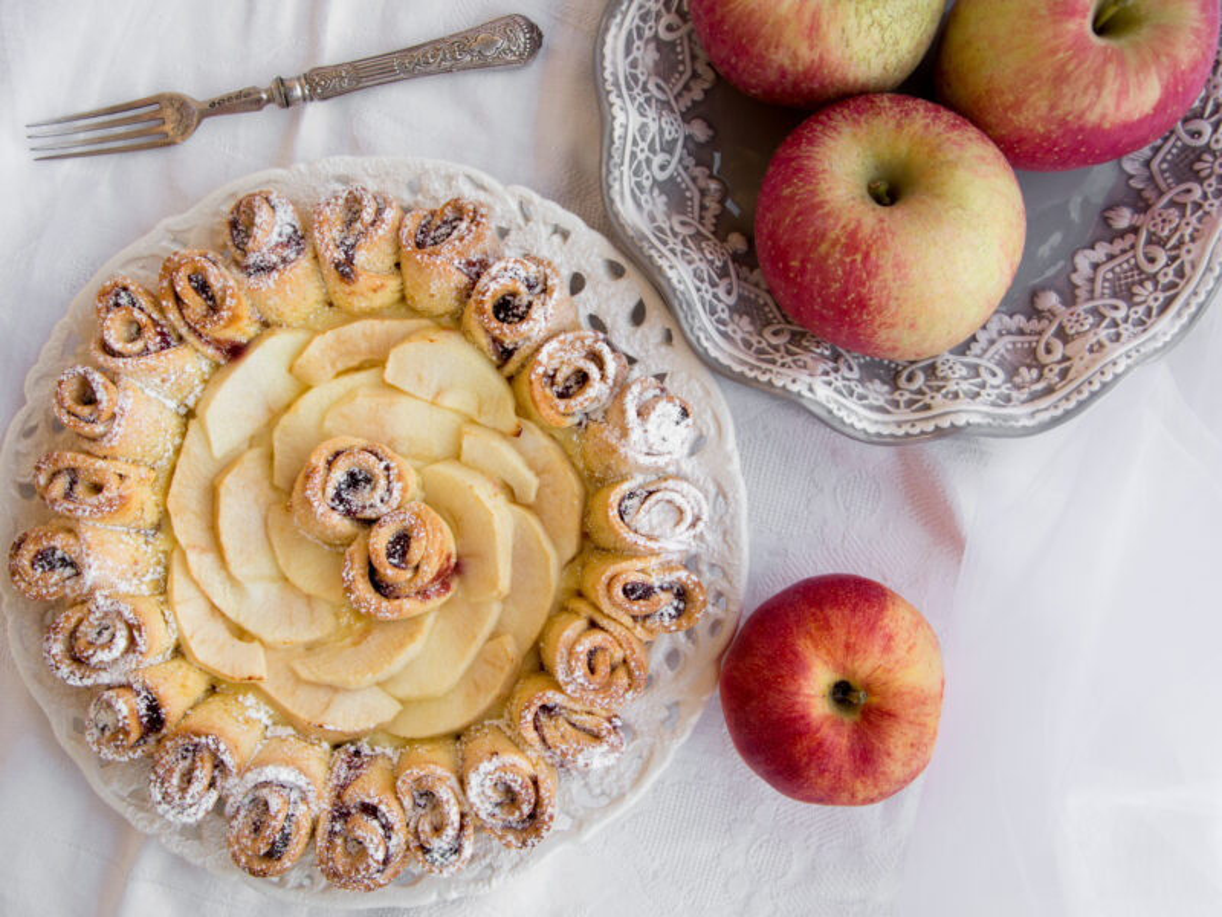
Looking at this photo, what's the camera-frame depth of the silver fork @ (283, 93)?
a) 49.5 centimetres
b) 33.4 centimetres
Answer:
a
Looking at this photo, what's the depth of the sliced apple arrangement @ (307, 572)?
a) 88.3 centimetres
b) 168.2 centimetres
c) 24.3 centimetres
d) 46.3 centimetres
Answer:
d
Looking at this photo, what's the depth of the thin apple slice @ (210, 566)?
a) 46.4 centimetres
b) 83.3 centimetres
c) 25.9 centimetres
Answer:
a
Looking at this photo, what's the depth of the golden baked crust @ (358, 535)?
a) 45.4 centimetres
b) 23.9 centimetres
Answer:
a
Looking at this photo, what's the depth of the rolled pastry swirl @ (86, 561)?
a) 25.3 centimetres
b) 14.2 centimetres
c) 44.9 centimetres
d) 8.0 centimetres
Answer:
c
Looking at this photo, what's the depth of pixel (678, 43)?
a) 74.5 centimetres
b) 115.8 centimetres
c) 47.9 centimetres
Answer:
c
